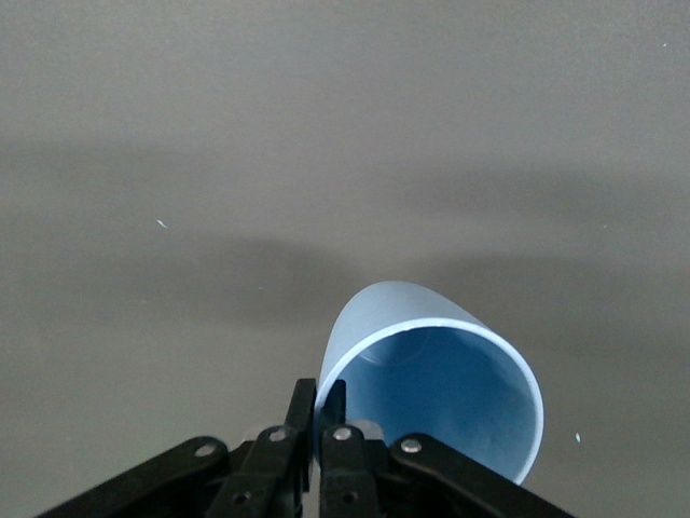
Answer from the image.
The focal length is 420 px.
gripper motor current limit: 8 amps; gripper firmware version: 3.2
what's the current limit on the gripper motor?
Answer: the gripper motor's current limit is 8 amps.
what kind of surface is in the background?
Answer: a plain grey surface
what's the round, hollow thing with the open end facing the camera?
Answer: a pale blue cup
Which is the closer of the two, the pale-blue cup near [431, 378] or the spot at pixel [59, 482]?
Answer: The pale-blue cup near [431, 378]
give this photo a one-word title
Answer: grasp
